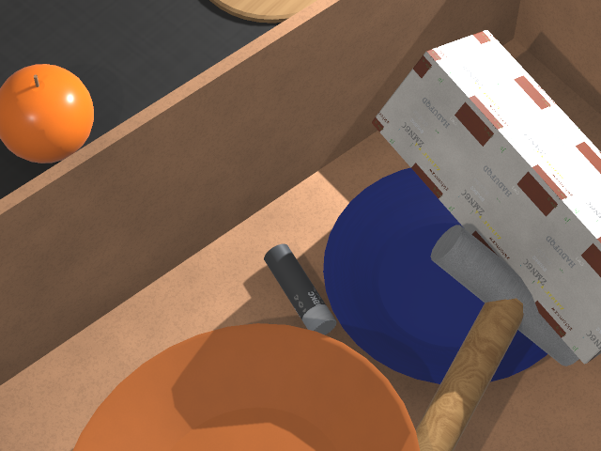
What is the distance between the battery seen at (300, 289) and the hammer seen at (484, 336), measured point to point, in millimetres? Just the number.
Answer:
135
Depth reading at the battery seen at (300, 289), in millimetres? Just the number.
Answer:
1021
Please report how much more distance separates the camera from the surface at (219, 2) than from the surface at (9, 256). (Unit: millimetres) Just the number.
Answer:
260
